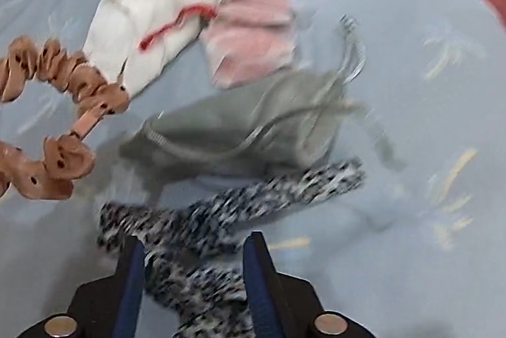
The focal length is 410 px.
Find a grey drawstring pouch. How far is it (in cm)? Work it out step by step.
Pixel: (279, 122)
Edge pixels: (236, 86), (280, 173)
Apparent size = sqrt((280 - 236)^2 + (173 - 86)^2) = 97 px
Real size ≈ 4.2 cm
Distance = focal length * real size / apparent size = 410 * 4.2 / 97 = 17.8 cm
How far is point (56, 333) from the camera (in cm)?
7.3
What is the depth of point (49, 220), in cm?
21.3
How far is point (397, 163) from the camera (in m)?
0.170
